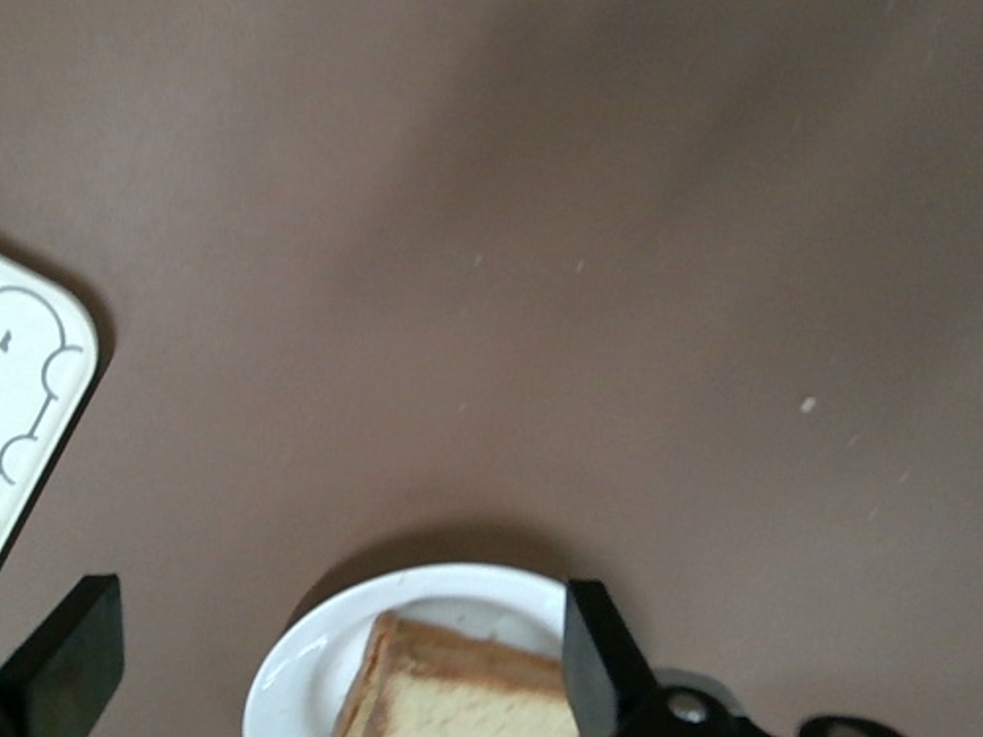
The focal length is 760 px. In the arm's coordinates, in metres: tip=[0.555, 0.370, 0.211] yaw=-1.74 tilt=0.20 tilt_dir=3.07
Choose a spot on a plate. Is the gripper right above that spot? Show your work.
Plate: at (488, 602)
Spot straight below the gripper: (363, 306)
Error right in the picture ≈ 0.064 m
Error up in the picture ≈ -0.166 m
Picture right, in the arm's axes = (cos(yaw), sin(yaw)) = (cos(-1.74), sin(-1.74)) = (-0.168, -0.986)
Picture up, in the arm's axes = (-sin(yaw), cos(yaw)) = (0.986, -0.168)
Move = error right · picture right + error up · picture up = 0.064 · (-0.168, -0.986) + (-0.166) · (0.986, -0.168) = (-0.174, -0.035) m
Target = tip + move = (0.555, 0.370) + (-0.174, -0.035) = (0.381, 0.335) m
Length of the move = √((-0.174)² + (-0.035)²) = 0.177 m
Lined up (within 0.02 m)? 0.177 ≥ 0.02, so no
